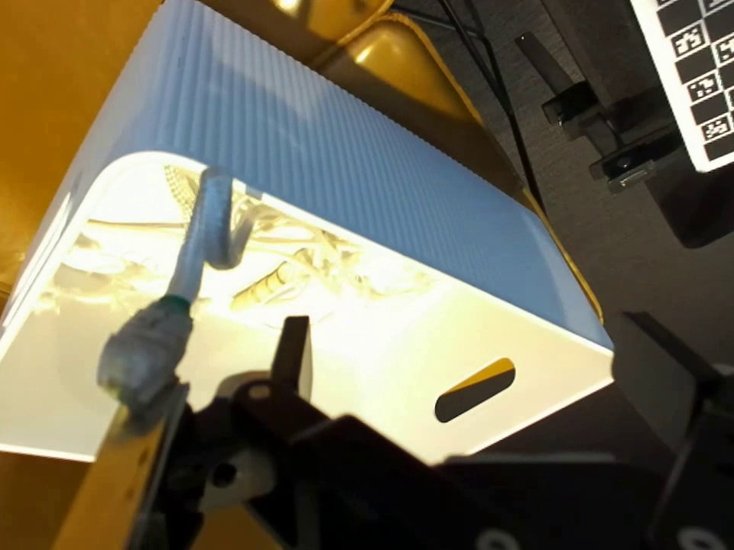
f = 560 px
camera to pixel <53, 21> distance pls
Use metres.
0.348m.

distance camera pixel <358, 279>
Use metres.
0.506m.

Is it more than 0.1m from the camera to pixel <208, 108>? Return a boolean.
True

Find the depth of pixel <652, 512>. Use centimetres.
8.0cm.

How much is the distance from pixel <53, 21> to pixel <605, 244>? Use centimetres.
159.1cm.

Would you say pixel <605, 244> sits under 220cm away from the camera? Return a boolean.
True

